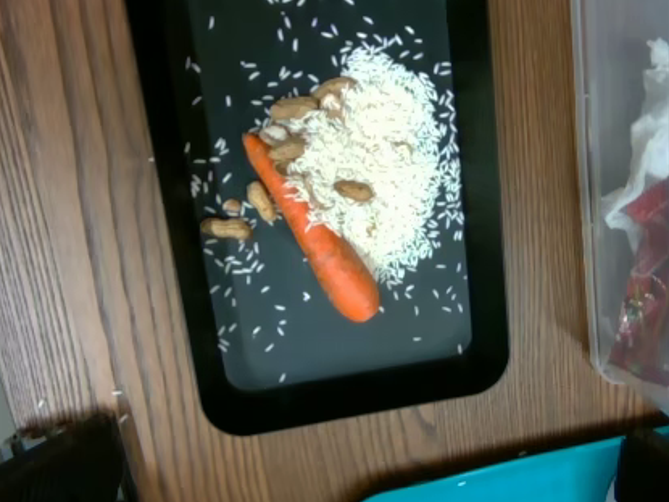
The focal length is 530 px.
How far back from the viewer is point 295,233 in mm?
308

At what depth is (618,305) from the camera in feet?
1.101

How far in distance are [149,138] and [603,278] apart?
302 millimetres

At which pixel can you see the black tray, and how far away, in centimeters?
(481, 294), 34.3 centimeters

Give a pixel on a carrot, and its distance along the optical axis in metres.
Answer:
[313, 247], 0.306 metres

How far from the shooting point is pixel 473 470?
365 millimetres

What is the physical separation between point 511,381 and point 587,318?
0.229 ft

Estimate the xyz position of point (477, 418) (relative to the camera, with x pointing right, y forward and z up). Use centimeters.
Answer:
(10.2, 36.1, -11.9)

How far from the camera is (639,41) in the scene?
0.986 ft

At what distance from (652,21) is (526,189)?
0.389ft

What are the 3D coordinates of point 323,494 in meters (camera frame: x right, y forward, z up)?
(-0.008, 0.359, -0.169)

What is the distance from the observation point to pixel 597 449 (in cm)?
37.2

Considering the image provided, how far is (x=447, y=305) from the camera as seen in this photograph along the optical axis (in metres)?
0.343

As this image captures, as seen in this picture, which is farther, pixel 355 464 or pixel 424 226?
pixel 355 464

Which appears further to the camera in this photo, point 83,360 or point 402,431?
point 402,431

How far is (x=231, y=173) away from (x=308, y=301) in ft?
0.298

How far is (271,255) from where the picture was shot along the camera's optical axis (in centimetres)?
32.5

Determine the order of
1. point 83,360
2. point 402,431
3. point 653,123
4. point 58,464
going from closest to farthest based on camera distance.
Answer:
point 58,464, point 653,123, point 83,360, point 402,431

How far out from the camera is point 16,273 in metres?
0.314
